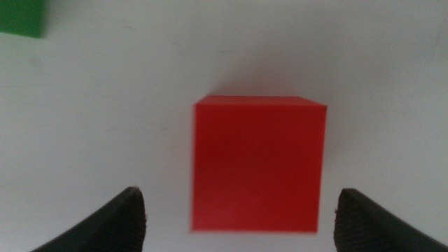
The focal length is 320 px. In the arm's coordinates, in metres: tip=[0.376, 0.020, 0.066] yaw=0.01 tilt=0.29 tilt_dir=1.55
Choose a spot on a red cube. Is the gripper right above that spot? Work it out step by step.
Red cube: at (259, 133)
Going straight down, the gripper lands at: (238, 213)
Offset right in the image ≈ 0.007 m
Offset up in the image ≈ 0.030 m
Image right, in the arm's axes = (cos(yaw), sin(yaw)) = (cos(0.01), sin(0.01)) = (1.000, 0.010)
Image up, in the arm's axes = (-sin(yaw), cos(yaw)) = (-0.010, 1.000)
Move = offset right × image right + offset up × image up = 0.007 × (1.000, 0.010) + 0.030 × (-0.010, 1.000) = (0.007, 0.030) m
New position = tip + move = (0.376, 0.020) + (0.007, 0.030) = (0.383, 0.050) m
Distance to move = √(0.007² + 0.030²) = 0.031 m
Lined up (within 0.02 m)? 0.031 ≥ 0.02, so no
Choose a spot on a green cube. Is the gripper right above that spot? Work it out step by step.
Green cube: at (22, 12)
Going straight down, the gripper lands at: (238, 213)
Offset right in the image ≈ -0.099 m
Offset up in the image ≈ 0.084 m
Image right, in the arm's axes = (cos(yaw), sin(yaw)) = (cos(0.01), sin(0.01)) = (1.000, 0.010)
Image up, in the arm's axes = (-sin(yaw), cos(yaw)) = (-0.010, 1.000)
Move = offset right × image right + offset up × image up = -0.099 × (1.000, 0.010) + 0.084 × (-0.010, 1.000) = (-0.100, 0.083) m
New position = tip + move = (0.376, 0.020) + (-0.100, 0.083) = (0.276, 0.103) m
Distance to move = √((-0.100)² + 0.083²) = 0.130 m
Lined up (within 0.02 m)? 0.130 ≥ 0.02, so no
